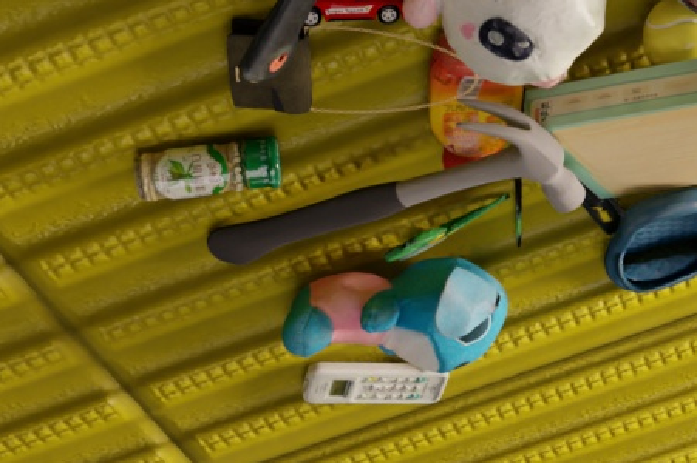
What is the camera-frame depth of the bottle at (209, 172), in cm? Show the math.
Opposite edges: (136, 179), (280, 160)
Actual size parallel to the image plane ≈ 11.1 cm
Apparent size = √((280 - 136)² + (179 - 160)²) = 145 px
Focal length ≈ 1420 px
Distance = focal length · actual size / apparent size = 1420 · 11.1 / 145 = 108.7 cm
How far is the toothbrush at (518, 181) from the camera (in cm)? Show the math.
Opposite edges: (518, 95), (517, 248)
Actual size parallel to the image plane ≈ 12.7 cm
Apparent size = √((518 - 517)² + (248 - 95)²) = 153 px
Distance = focal length · actual size / apparent size = 1420 · 12.7 / 153 = 117.9 cm
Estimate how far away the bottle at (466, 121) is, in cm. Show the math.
Opposite edges: (443, 40), (443, 165)
Actual size parallel to the image plane ≈ 9.6 cm
Apparent size = 165 - 40 = 125 px
Distance = focal length · actual size / apparent size = 1420 · 9.6 / 125 = 109.1 cm
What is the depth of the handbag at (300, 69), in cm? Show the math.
Opposite edges: (225, 52), (470, 75)
Actual size parallel to the image plane ≈ 17.9 cm
Apparent size = √((470 - 225)² + (75 - 52)²) = 246 px
Distance = focal length · actual size / apparent size = 1420 · 17.9 / 246 = 103.3 cm
